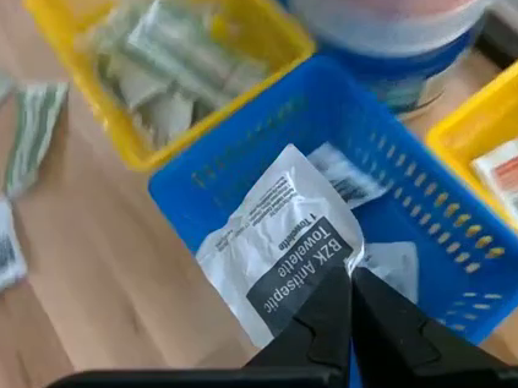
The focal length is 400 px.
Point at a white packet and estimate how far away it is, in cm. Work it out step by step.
Position in the image: (290, 234)
Edge pixels: (221, 293), (337, 194)
Span in the image = √((337 − 221)² + (293 − 194)²) = 153 px
True span ≈ 5.1 cm
Depth = focal length × true span ÷ span in the image = 400 × 5.1 ÷ 153 = 13.3 cm
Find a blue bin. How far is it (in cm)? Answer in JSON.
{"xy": [481, 268], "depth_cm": 19.9}
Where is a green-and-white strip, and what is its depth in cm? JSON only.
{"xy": [43, 97], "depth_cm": 27.5}
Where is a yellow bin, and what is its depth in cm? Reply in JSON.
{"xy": [255, 28], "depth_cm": 24.8}
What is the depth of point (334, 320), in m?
0.073
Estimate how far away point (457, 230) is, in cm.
19.7
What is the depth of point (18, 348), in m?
0.223
